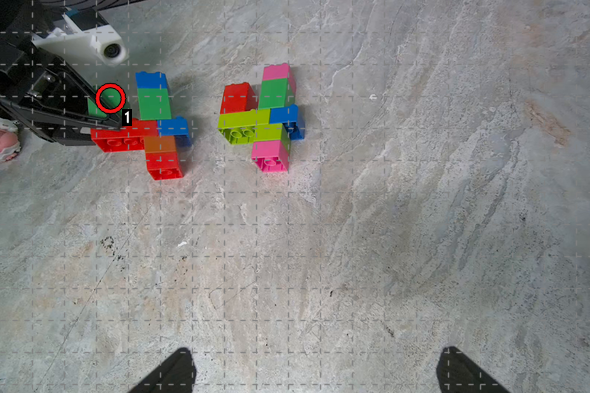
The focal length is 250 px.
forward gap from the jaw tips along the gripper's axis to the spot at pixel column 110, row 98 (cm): 25.3
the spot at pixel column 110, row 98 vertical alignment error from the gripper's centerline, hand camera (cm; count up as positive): +7.4
